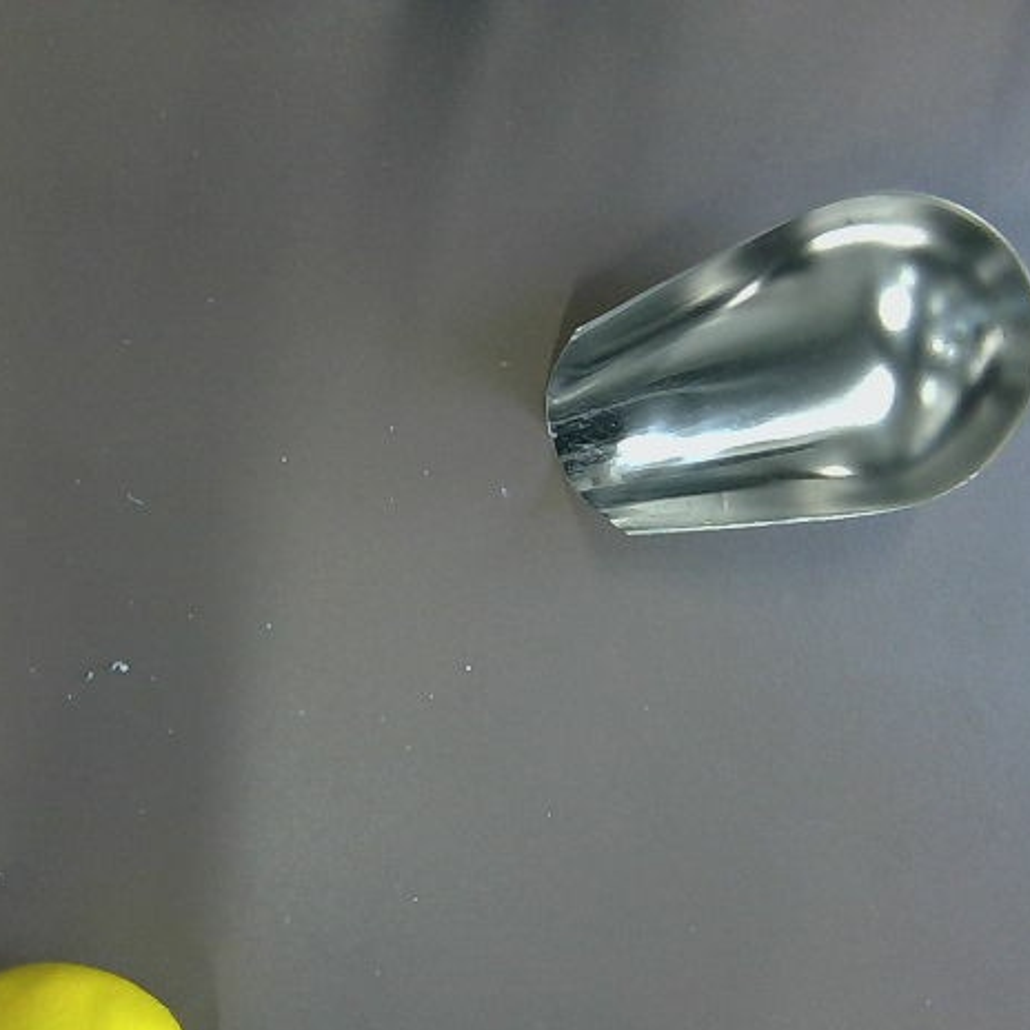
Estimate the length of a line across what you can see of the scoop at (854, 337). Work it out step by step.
Actual span ≈ 9.8 cm
Opposite edges: (799, 218), (928, 498)
Span in pixels = √((928 − 799)² + (498 − 218)²) = 308 px
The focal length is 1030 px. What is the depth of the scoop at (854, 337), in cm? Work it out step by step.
Depth = focal length × actual span / span in pixels = 1030 × 9.8 / 308 = 32.8 cm
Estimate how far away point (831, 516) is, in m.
0.335
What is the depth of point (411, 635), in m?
0.355
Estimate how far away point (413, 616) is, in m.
0.354
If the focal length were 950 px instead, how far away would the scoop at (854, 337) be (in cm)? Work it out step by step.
Depth = focal length × actual span / span in pixels = 950 × 9.8 / 308 = 30.2 cm
